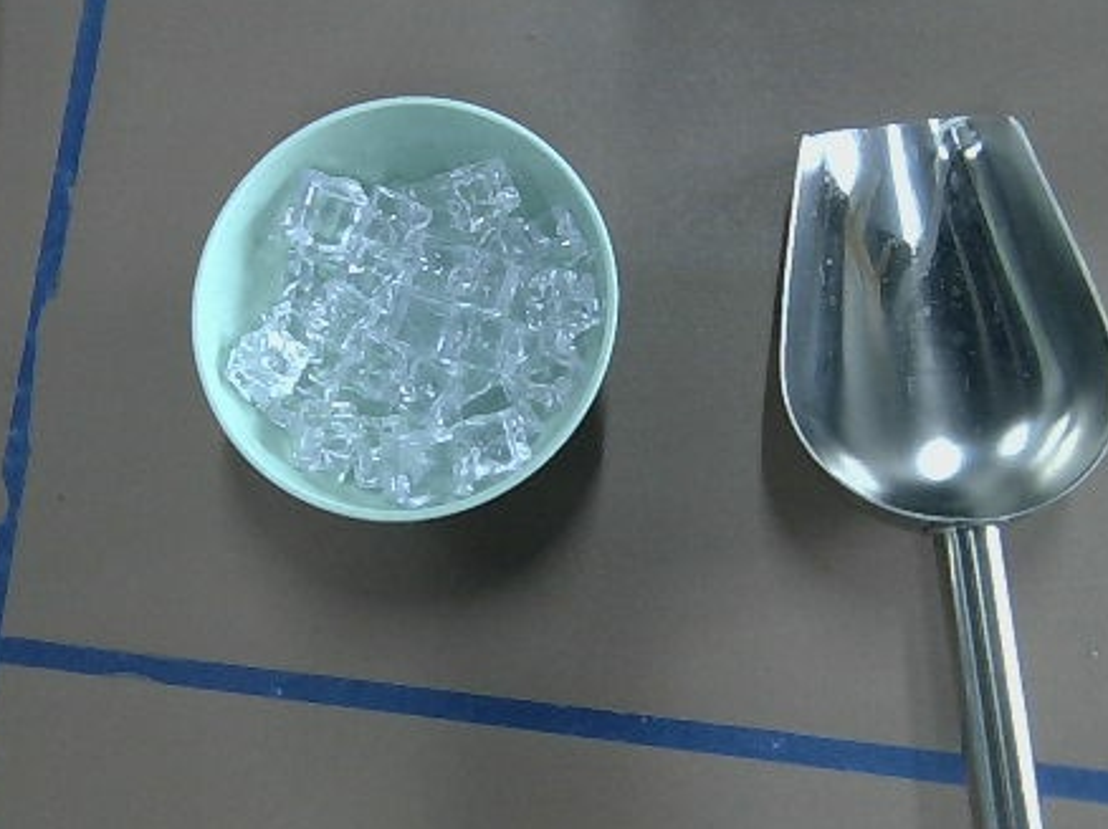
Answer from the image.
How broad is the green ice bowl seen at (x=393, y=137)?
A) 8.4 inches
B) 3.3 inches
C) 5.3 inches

C) 5.3 inches

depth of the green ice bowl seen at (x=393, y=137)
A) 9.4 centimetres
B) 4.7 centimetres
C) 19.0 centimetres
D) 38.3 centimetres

D) 38.3 centimetres

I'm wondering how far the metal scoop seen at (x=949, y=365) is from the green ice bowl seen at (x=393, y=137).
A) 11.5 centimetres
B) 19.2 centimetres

B) 19.2 centimetres

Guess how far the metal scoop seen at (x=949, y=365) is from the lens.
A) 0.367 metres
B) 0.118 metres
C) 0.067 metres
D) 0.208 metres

A) 0.367 metres

